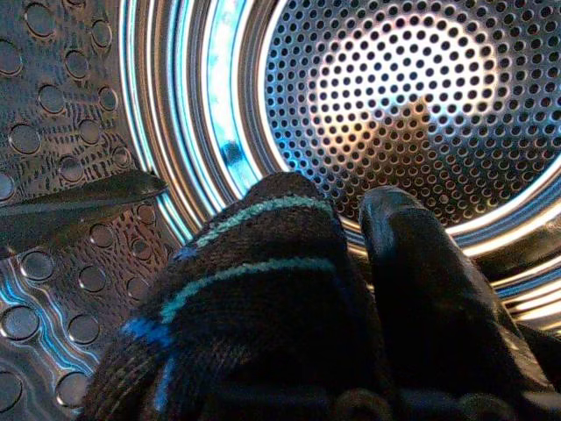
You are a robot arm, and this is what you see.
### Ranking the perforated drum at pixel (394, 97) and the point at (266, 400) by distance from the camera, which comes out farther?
perforated drum at pixel (394, 97)

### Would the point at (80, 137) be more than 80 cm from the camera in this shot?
No

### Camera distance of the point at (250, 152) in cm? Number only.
43.4

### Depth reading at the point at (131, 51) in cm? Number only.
36.8

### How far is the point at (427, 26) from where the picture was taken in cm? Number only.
34.9

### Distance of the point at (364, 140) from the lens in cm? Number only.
40.6

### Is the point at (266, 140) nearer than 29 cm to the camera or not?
No

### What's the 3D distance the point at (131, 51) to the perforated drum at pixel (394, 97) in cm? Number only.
28.5

